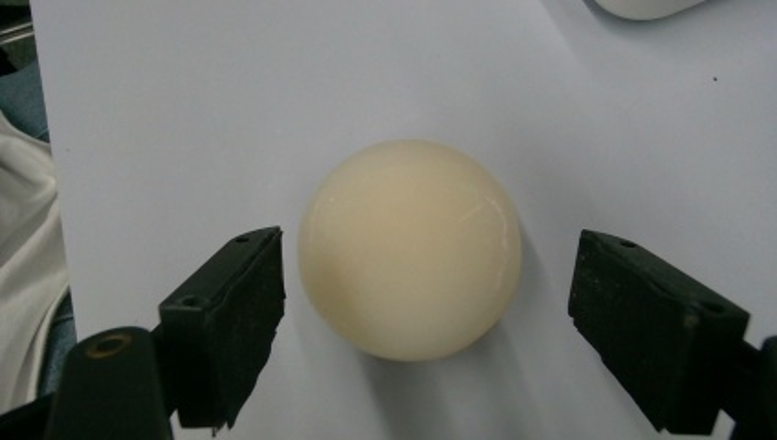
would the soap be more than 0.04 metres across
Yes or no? yes
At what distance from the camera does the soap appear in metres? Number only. 0.111
